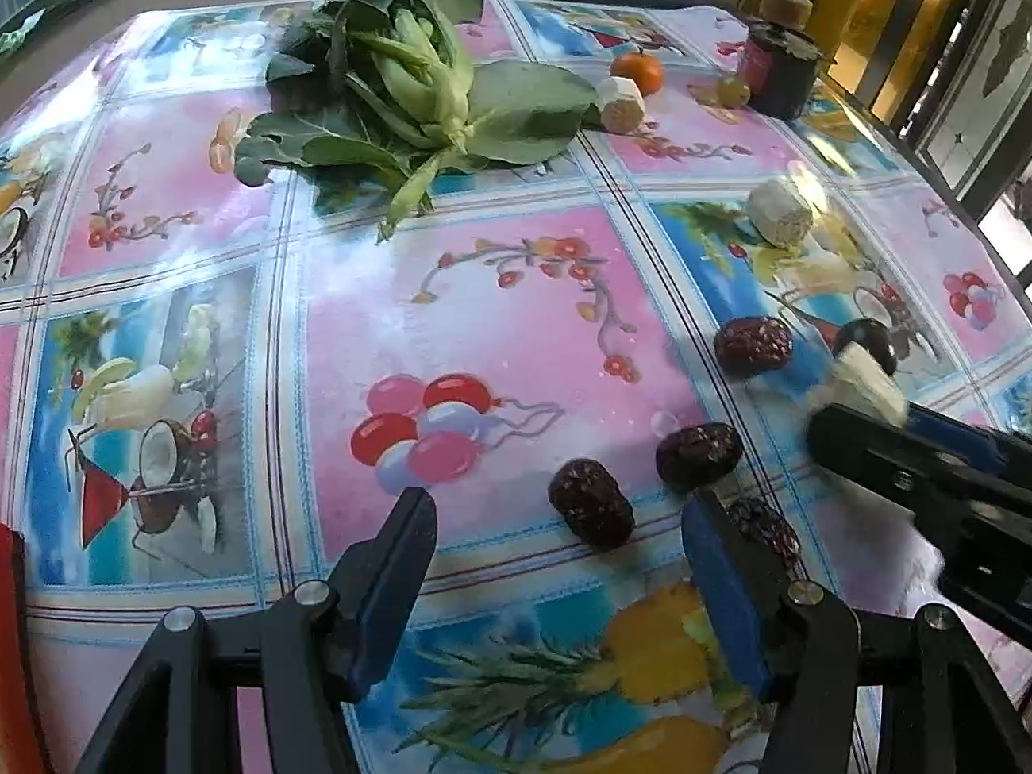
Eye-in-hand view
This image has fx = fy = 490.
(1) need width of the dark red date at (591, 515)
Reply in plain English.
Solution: The width of the dark red date at (591, 515) is 0.016 m.
